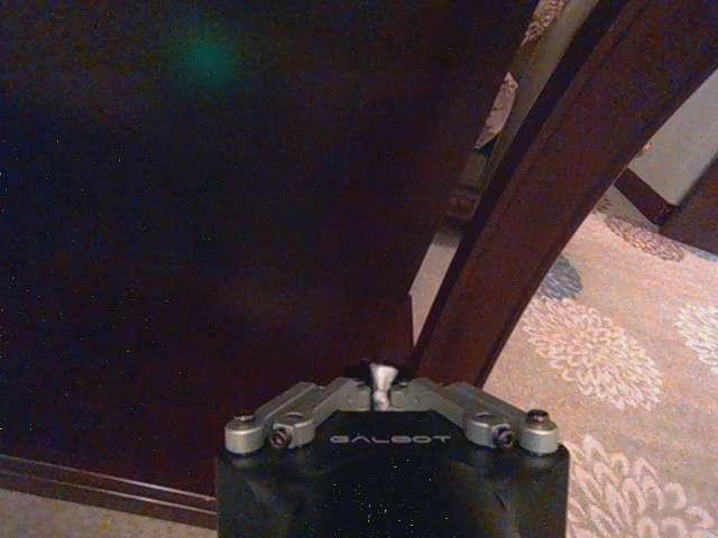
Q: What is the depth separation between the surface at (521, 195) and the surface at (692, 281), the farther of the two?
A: My estimate is 1.103 m.
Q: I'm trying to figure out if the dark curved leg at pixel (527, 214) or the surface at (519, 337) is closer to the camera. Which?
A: The dark curved leg at pixel (527, 214) is closer.
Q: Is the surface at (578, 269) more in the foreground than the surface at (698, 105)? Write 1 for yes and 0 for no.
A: 1
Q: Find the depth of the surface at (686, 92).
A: Depth: 0.240 m.
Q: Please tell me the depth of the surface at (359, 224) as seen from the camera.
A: Maybe 0.735 m.
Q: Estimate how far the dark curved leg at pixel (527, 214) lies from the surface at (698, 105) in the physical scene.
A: About 1.976 m.
